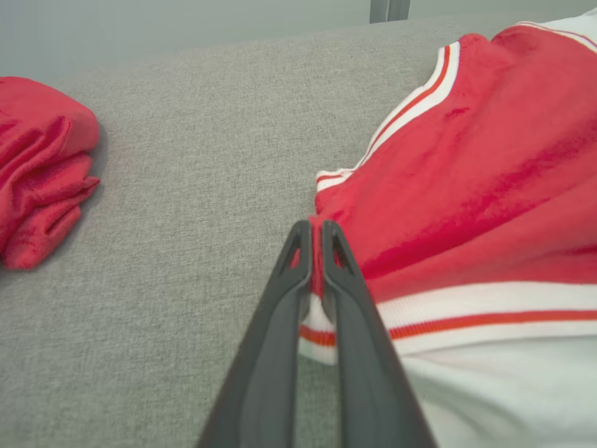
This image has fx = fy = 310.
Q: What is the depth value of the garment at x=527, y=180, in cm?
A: 13.7 centimeters.
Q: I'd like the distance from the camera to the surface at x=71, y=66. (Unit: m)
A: 0.558 meters.
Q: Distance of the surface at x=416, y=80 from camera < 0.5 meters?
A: Yes.
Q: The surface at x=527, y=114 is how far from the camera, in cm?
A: 15.8 centimeters.
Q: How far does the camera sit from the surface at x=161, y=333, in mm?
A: 127 millimeters.
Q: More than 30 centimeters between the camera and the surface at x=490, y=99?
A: No.
